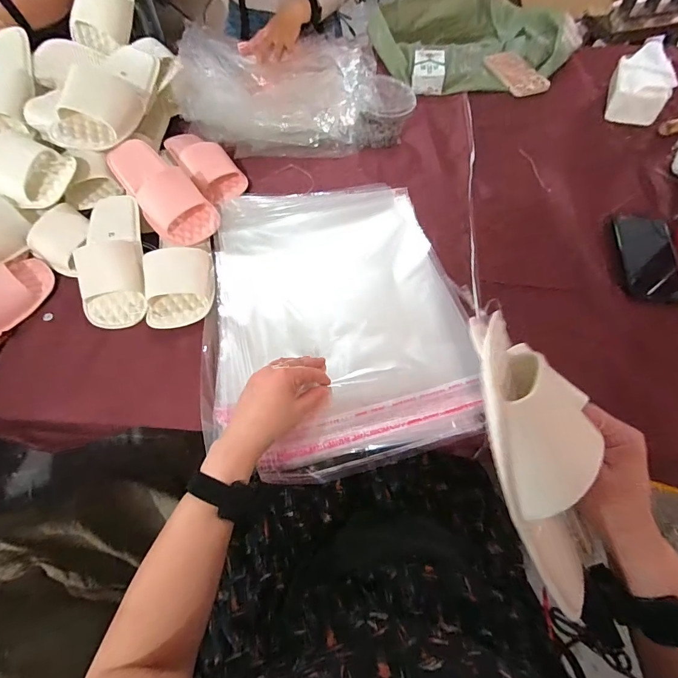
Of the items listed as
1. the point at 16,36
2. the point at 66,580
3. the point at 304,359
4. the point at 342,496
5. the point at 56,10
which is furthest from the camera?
the point at 56,10

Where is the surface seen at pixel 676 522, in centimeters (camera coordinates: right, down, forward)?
(96.2, 52.7, 112.9)

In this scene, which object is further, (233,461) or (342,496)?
(342,496)

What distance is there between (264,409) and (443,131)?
71.1 centimetres

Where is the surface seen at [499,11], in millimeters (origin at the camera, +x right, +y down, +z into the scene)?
(476, -979, 1189)

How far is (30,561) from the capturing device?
581 millimetres

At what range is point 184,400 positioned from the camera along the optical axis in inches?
20.61

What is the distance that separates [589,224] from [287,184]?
1.747 feet

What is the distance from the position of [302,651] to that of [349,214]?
1.940ft

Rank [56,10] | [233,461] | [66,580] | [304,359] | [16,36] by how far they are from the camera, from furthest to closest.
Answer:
1. [56,10]
2. [16,36]
3. [66,580]
4. [304,359]
5. [233,461]

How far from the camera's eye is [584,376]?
586 mm

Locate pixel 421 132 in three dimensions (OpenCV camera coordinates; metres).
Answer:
(0.168, -0.430, 0.814)

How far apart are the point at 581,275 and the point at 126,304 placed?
0.70 m

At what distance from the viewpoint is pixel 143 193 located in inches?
24.08

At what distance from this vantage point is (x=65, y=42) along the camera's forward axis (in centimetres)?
71.3

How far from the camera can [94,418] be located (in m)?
0.48

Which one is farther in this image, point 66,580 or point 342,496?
point 66,580

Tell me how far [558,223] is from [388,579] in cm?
61.5

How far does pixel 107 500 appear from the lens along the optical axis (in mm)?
747

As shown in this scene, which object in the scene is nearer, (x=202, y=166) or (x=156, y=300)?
(x=156, y=300)

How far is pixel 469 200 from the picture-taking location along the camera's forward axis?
2.261 feet

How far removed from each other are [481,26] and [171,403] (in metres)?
1.42

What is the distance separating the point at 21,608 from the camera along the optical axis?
657 millimetres
